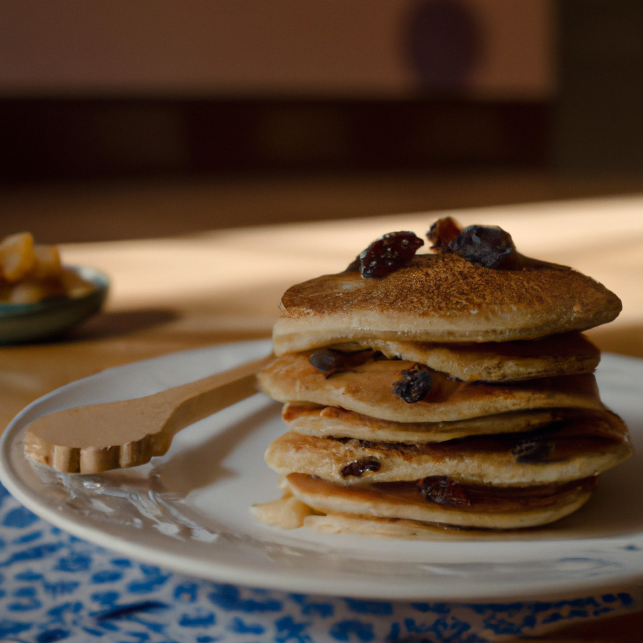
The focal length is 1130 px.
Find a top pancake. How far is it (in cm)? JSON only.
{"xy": [442, 305], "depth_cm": 27.1}
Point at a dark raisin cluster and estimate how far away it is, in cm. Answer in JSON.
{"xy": [475, 244], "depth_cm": 29.4}
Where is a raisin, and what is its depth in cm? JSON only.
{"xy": [388, 254], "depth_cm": 29.5}
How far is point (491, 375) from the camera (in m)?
0.271
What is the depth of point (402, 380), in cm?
27.2
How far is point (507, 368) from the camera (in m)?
0.271
